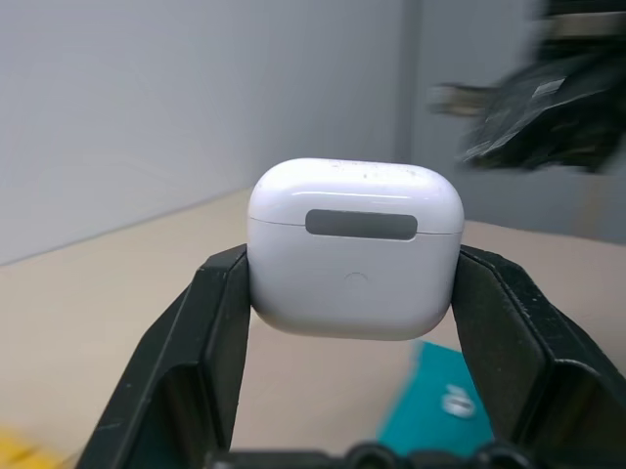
Can you estimate how wide the white case actually is?
1. 0.011 metres
2. 0.023 metres
3. 0.047 metres
4. 0.005 metres
3.
